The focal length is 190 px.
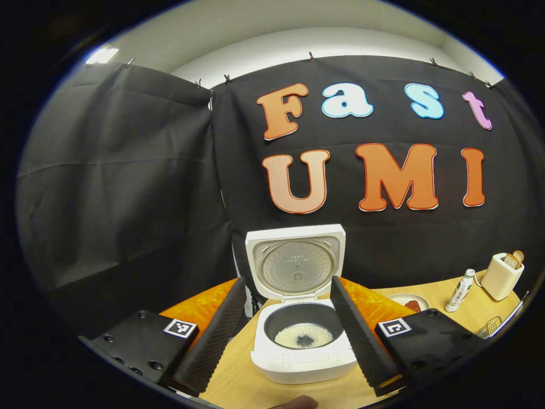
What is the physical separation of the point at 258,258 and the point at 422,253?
0.717m

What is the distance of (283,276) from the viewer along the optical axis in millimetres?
454

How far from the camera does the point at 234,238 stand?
1.080m

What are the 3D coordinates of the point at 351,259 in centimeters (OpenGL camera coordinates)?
(35.5, -28.5, -72.8)

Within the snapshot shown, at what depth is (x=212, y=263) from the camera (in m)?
0.890

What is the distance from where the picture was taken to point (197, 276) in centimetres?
78.4

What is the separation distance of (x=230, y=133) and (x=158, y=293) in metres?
1.033

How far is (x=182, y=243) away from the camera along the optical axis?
2.457ft

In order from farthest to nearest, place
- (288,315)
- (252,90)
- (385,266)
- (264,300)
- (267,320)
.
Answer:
(264,300) > (252,90) > (385,266) > (288,315) > (267,320)

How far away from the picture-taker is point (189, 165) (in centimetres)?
84.6

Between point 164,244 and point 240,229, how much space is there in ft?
1.596

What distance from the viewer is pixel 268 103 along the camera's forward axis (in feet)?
2.778

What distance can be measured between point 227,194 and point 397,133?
96.0 centimetres

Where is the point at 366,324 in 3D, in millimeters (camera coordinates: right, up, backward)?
(48, -73, -66)

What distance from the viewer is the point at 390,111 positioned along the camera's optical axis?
56.2 cm

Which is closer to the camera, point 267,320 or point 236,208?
point 267,320

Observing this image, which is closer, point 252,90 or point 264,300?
point 252,90

